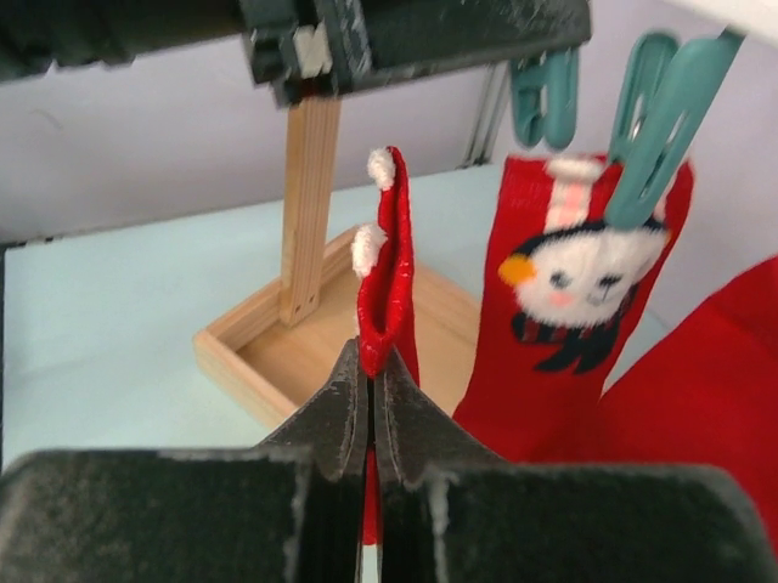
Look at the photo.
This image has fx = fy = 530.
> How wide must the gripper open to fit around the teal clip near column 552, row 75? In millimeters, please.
21 mm
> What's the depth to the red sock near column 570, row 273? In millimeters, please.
180 mm
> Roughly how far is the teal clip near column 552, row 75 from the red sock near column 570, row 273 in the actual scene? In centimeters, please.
6.5 cm
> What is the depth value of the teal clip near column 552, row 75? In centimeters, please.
16.6 cm
